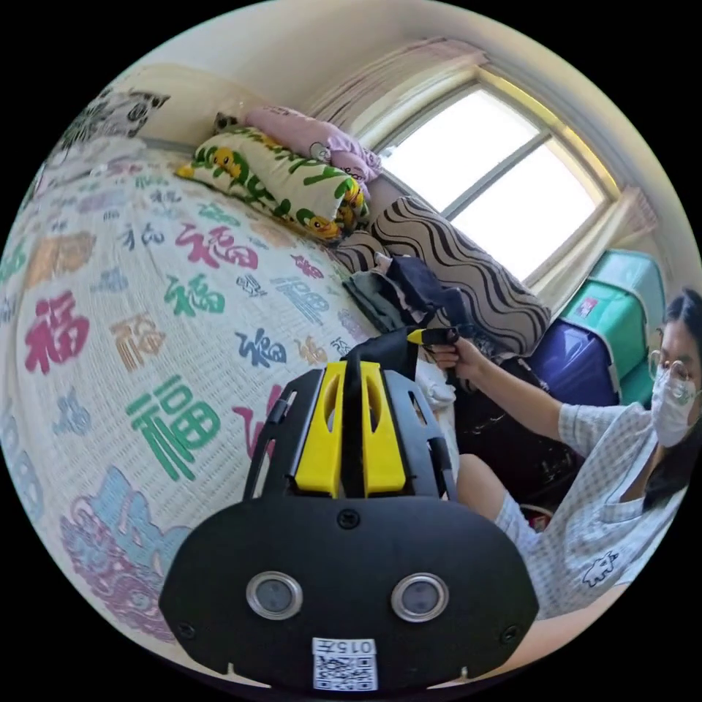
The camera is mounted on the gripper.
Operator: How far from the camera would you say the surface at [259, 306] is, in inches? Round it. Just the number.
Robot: 15
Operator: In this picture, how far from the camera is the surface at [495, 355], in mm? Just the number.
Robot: 990
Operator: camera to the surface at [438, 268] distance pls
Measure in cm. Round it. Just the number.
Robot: 93
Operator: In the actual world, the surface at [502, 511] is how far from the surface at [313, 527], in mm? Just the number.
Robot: 667
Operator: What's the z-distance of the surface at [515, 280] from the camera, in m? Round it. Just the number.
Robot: 0.86
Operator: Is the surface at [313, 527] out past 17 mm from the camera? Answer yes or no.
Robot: Yes.
